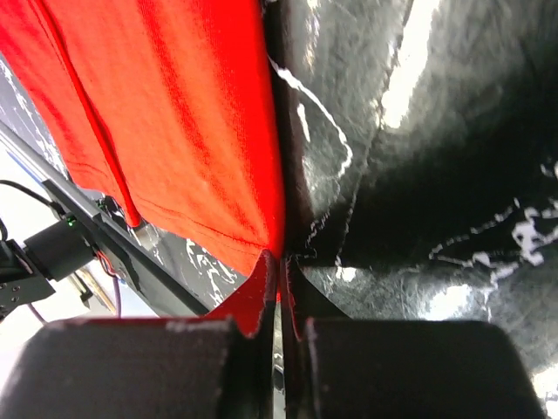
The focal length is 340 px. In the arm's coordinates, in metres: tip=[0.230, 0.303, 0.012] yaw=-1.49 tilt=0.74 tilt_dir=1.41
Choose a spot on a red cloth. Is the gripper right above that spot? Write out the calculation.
Red cloth: pixel (150, 91)
Where the gripper would land: (281, 255)
Error right in the image: about -0.065 m
Error up in the image: about 0.058 m
Image right, in the arm's axes = (cos(yaw), sin(yaw)) = (cos(-1.49), sin(-1.49)) = (0.081, -0.997)
Image up, in the arm's axes = (-sin(yaw), cos(yaw)) = (0.997, 0.081)
Move = error right * image right + error up * image up = -0.065 * (0.081, -0.997) + 0.058 * (0.997, 0.081) = (0.053, 0.070) m
Goal = tip + move = (0.230, 0.303) + (0.053, 0.070) = (0.283, 0.373) m
Length of the move = sqrt(0.053^2 + 0.070^2) = 0.088 m
Lined up (within 0.02 m)? 0.088 >= 0.02, so no
